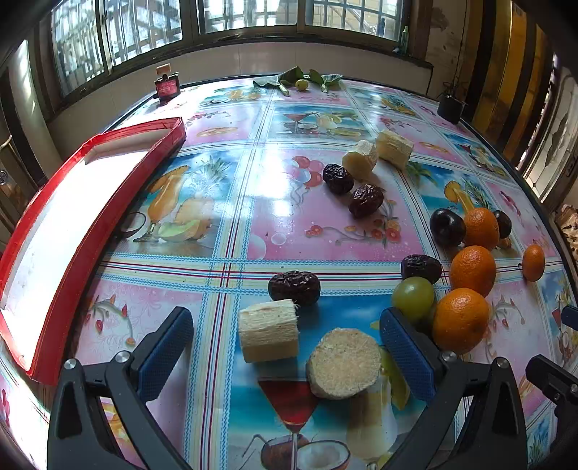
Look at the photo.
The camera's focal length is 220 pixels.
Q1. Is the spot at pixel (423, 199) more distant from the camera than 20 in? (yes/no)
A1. No

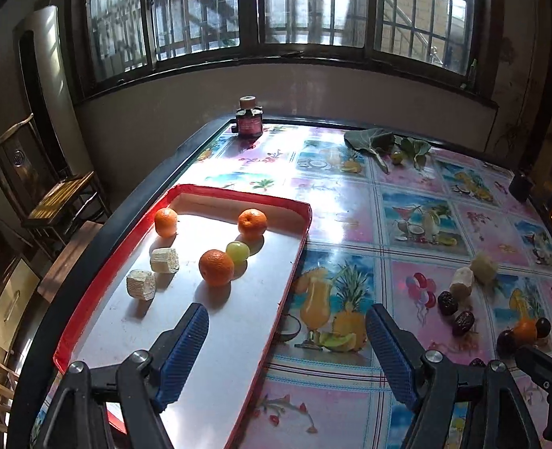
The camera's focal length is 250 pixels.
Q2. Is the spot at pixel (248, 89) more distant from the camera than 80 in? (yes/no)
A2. No

